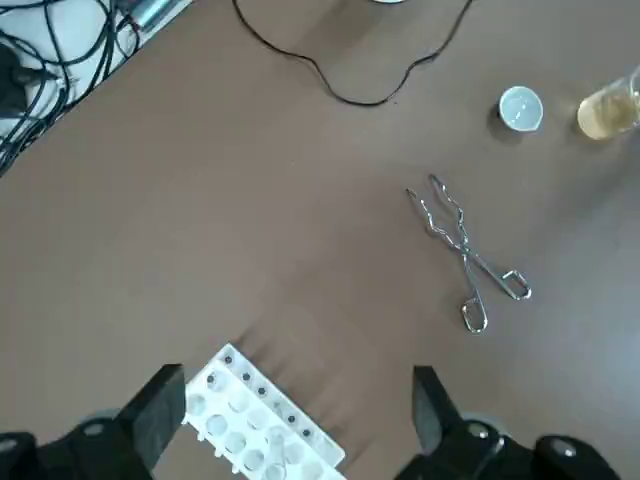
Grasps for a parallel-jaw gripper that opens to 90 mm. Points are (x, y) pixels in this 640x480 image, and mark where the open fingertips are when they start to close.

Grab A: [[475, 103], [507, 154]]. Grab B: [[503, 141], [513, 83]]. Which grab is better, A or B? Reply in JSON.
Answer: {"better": "B", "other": "slips"}

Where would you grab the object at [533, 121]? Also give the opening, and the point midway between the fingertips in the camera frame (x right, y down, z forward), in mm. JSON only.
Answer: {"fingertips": [[498, 88], [530, 139]], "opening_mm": 89, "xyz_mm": [286, -195, 572]}

